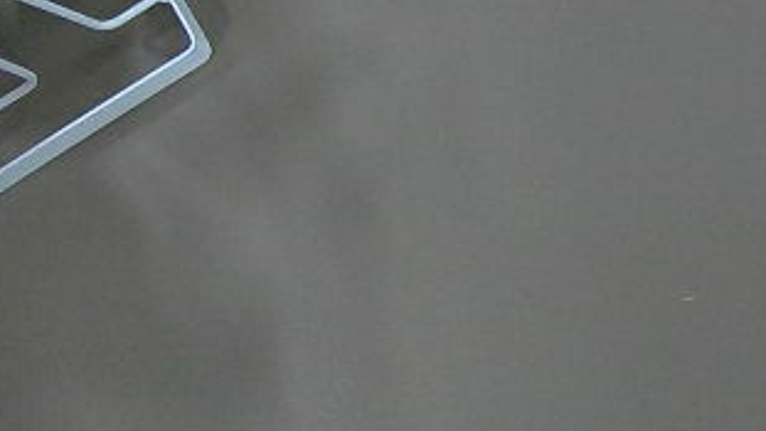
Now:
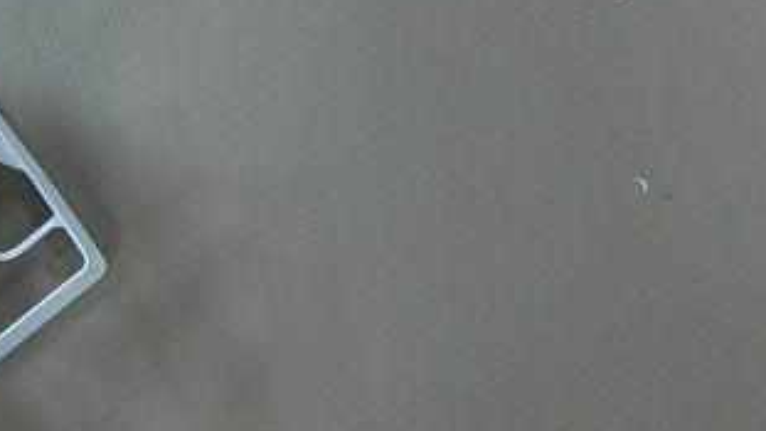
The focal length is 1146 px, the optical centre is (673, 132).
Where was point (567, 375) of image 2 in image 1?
[699, 234]
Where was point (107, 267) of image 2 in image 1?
[211, 53]
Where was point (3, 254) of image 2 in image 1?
[101, 23]
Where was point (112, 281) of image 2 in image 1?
[215, 69]
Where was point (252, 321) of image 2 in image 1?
[364, 131]
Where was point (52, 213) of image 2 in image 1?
out of view
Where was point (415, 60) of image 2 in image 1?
out of view
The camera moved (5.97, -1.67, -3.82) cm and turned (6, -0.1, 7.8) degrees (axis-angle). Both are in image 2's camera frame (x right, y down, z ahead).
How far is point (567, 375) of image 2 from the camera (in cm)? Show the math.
In image 1: (699, 234)
Lens distortion: small
With the camera's turn undone = (699, 234) rotated by (-6, 0.1, -7.8) degrees = (723, 351)
Parallax in x = 723 - 567 = 156 px
Pixels from centre = 723 - 673 = 50 px
Depth = (focal length * move right - pixels from centre * move ahead) / parallax = (1146 * 5.97 - 50 * (-3.82)) / 156 = (6841.62 - (-191)) / 156 = 7032.62 / 156 = 45.1 cm
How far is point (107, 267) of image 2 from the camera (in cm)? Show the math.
In image 1: (211, 53)
Lens distortion: small
With the camera's turn undone = (211, 53) rotated by (-6, 0.1, -7.8) degrees = (215, 236)
Parallax in x = 215 - 107 = 108 px
Pixels from centre = 215 - 673 = -458 px
Depth = (focal length * move right - pixels from centre * move ahead) / parallax = (1146 * 5.97 - (-458) * (-3.82)) / 108 = (6841.62 - 1749.56) / 108 = 5092.06 / 108 = 47.1 cm
